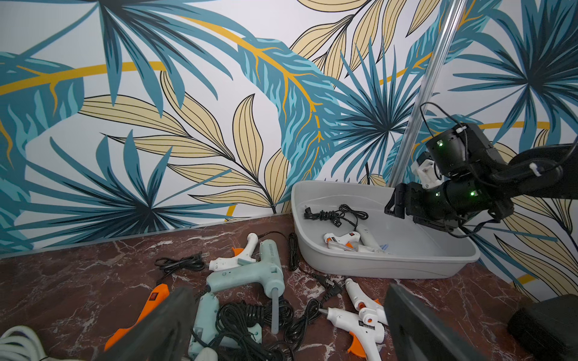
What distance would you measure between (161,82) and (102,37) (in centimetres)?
10.7

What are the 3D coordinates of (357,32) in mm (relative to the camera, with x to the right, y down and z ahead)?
(195, -388, 572)

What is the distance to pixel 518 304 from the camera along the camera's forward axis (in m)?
0.485

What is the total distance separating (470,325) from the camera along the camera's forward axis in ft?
1.388

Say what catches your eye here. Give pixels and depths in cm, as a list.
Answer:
- light grey storage box [391,266]: 45.7 cm

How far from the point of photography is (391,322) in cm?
9.1

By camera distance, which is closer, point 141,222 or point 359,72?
point 141,222

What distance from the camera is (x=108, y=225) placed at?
505 millimetres

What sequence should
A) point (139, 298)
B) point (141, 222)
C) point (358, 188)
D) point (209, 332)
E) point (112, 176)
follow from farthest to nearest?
point (358, 188)
point (141, 222)
point (112, 176)
point (139, 298)
point (209, 332)

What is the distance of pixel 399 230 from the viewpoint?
2.195 feet

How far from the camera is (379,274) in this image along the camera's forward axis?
47.5cm

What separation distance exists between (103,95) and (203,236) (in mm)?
361

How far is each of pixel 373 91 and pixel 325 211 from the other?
1.333ft

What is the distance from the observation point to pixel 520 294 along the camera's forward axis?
511mm

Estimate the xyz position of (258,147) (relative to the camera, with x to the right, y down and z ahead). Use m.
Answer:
(-0.088, -0.085, 0.587)

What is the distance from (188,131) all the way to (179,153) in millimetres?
58

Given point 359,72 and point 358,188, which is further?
point 358,188

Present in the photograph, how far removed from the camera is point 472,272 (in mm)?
557
